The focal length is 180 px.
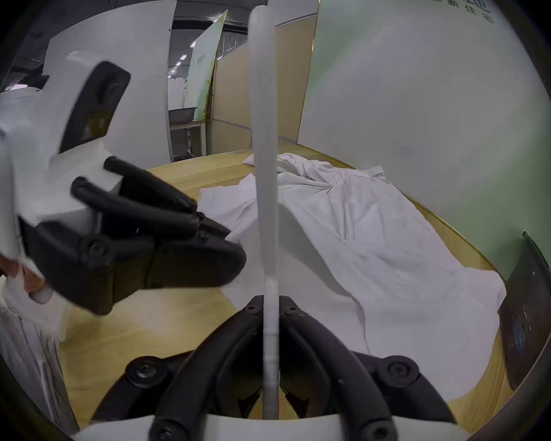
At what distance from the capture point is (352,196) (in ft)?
1.117

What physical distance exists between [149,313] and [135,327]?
22 mm

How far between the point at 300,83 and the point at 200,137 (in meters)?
1.526

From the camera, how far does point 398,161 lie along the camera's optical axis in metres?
0.428

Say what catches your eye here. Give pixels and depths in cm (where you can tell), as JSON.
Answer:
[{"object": "hanger", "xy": [265, 147]}, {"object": "shirt", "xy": [360, 226], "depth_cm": 27.4}]

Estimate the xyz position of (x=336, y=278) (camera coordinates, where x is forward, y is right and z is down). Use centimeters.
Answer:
(19.0, 7.2, 6.7)

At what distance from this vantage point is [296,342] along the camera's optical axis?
65 millimetres

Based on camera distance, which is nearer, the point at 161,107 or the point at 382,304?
the point at 382,304

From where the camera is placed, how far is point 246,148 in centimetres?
112.9

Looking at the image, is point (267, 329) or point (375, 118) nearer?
point (267, 329)

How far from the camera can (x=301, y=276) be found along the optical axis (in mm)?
194

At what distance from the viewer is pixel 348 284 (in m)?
0.183

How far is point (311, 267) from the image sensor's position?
204 millimetres

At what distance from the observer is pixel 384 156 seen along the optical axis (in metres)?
0.460

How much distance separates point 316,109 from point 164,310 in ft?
2.512

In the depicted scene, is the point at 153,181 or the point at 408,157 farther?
the point at 408,157

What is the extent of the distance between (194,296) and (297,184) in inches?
11.61

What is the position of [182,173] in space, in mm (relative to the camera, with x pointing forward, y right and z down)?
(403, -240, -123)
